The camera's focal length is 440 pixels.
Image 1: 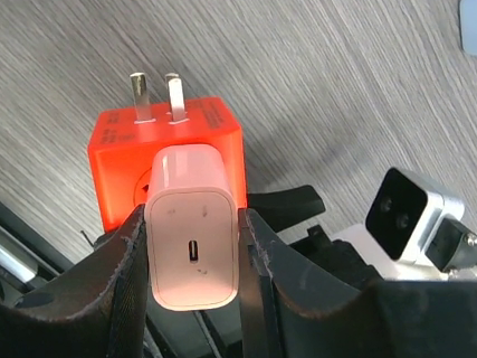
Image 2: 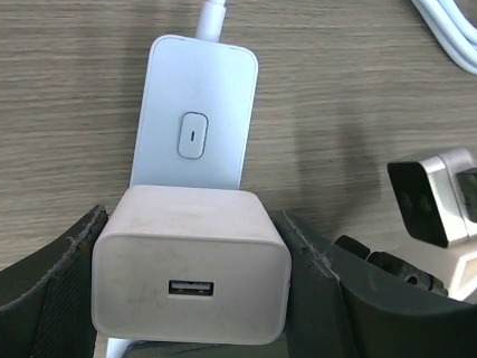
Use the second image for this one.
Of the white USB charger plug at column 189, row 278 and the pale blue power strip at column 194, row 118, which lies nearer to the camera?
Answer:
the white USB charger plug
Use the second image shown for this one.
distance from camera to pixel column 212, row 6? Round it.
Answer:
17 cm
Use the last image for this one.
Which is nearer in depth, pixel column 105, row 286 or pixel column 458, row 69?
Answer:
pixel column 105, row 286
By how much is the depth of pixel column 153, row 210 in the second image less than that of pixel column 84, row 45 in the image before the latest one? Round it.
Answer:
10 cm
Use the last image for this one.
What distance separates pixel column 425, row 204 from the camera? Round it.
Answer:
20 cm
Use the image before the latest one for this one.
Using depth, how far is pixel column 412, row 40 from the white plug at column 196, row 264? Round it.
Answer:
24 cm
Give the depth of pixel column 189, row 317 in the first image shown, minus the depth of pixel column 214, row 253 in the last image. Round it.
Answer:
8 cm
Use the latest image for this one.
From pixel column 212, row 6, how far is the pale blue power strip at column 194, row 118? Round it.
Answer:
5 cm
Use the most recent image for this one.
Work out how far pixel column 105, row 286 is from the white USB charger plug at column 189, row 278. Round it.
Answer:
2 cm
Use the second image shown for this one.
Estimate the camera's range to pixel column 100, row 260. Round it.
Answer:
11 cm
